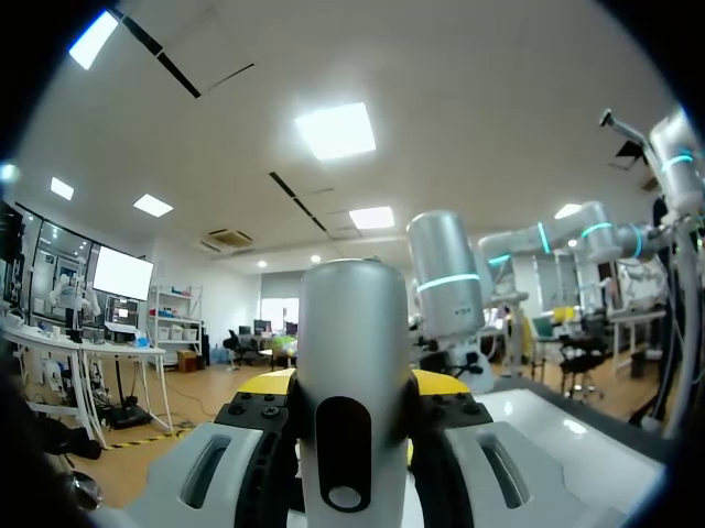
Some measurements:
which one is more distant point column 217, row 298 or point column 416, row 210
point column 217, row 298
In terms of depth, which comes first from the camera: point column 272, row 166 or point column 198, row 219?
point column 272, row 166
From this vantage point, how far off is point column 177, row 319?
3.40 meters
